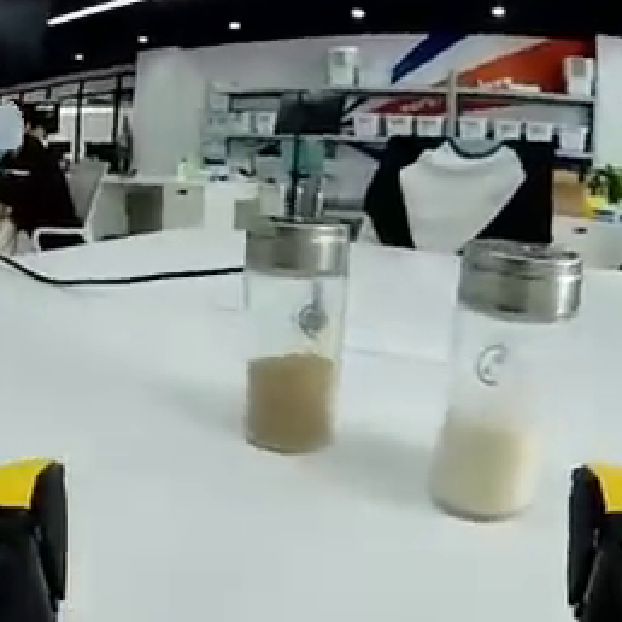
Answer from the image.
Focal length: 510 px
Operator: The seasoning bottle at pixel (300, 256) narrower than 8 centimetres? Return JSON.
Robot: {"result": true}
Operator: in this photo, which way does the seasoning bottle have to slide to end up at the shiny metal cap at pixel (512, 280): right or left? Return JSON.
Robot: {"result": "right"}
